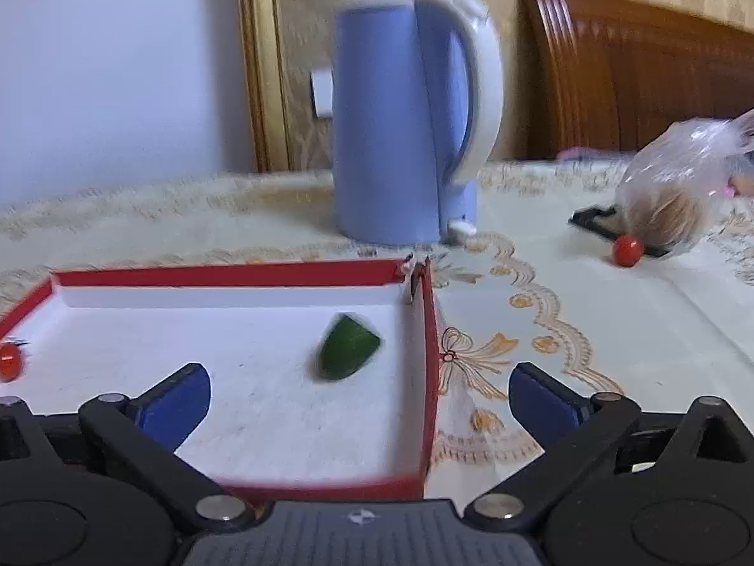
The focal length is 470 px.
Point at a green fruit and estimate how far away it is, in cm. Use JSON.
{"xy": [350, 345], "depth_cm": 26.9}
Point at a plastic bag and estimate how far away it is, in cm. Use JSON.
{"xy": [669, 194], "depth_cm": 34.0}
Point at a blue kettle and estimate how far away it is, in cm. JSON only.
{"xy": [416, 59], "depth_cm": 38.7}
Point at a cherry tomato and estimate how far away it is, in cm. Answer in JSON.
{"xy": [9, 359], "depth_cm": 26.8}
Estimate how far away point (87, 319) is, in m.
0.349
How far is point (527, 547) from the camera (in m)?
0.048
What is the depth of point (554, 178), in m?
0.617
